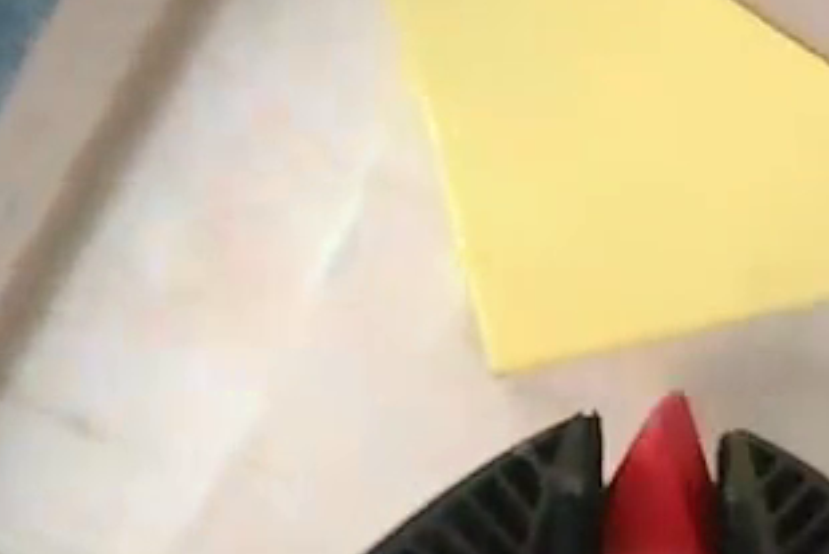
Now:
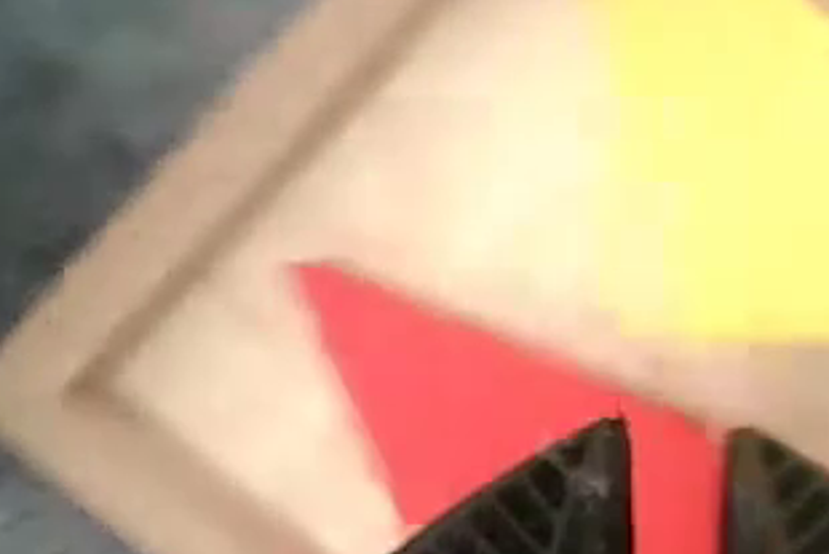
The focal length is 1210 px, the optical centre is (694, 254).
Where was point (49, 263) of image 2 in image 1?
out of view
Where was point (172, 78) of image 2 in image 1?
out of view
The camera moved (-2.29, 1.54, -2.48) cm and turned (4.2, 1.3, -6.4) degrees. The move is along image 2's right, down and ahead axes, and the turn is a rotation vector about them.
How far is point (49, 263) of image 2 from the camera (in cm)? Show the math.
Same point in image 1: out of view, so can't triangulate
Depth by eye ~ 15.9 cm
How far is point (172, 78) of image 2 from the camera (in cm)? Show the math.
Same point in image 1: out of view, so can't triangulate
Depth by eye ~ 15.9 cm
